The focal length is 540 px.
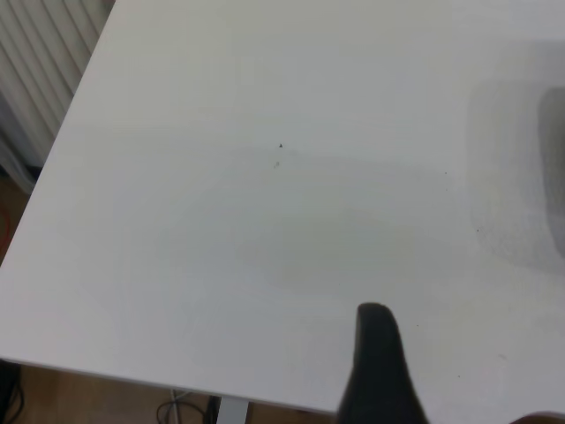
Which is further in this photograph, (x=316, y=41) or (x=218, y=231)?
(x=316, y=41)

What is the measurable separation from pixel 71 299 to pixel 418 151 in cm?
33.1

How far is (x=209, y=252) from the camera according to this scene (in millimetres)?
463

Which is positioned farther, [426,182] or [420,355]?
[426,182]

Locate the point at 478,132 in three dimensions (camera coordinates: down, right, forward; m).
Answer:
(-0.082, 0.180, 0.517)

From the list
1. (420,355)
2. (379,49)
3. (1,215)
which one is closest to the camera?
(420,355)

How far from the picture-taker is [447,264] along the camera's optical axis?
455mm

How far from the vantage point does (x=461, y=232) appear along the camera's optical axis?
0.469 meters

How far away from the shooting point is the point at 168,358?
0.422m

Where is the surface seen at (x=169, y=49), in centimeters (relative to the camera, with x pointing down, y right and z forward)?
(-17.6, -12.4, 56.7)

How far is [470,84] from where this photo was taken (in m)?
0.543

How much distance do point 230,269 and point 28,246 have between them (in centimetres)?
17.5

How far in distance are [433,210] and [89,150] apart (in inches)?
12.64

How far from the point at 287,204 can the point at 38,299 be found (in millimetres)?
221

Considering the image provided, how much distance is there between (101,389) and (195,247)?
897 millimetres

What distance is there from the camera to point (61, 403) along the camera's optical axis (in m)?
1.204

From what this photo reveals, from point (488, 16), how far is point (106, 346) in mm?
504

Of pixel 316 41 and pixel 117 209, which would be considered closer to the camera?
pixel 117 209

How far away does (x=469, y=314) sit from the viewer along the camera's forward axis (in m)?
0.435

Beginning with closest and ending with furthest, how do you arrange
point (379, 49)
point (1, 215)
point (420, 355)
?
point (420, 355)
point (379, 49)
point (1, 215)

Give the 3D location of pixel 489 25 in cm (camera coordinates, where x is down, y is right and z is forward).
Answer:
(-20.6, 21.3, 58.0)

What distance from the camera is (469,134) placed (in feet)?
1.690

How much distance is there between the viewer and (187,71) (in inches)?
21.81
